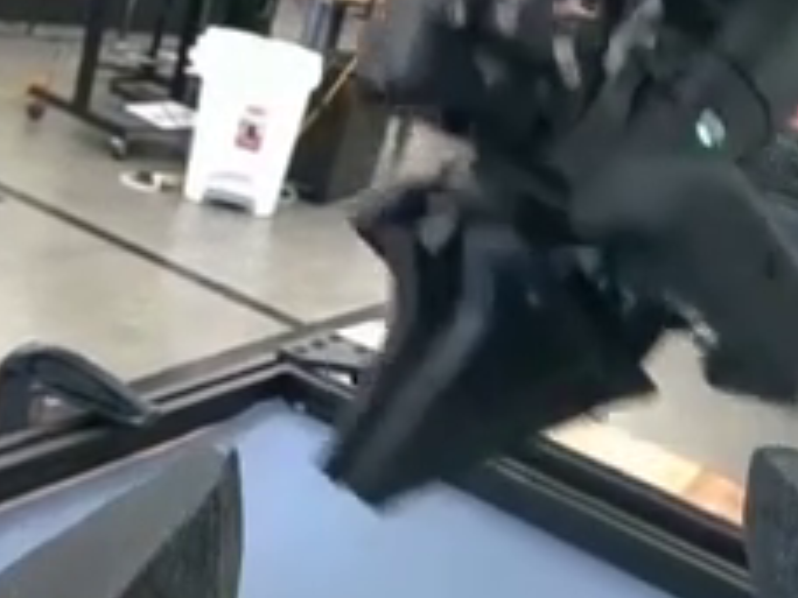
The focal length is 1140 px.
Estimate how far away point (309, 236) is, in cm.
409.1
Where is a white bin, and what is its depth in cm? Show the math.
Pixel: (257, 71)
Endpoints: (227, 201), (261, 40)
Size in pixels = sqrt((261 - 227)^2 + (201 - 40)^2) = 165 px
Actual size ≈ 59.4 cm
Distance = focal length * actual size / size in pixels = 1140 * 59.4 / 165 = 410.4 cm
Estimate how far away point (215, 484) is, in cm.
9.5
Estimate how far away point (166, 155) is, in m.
4.494
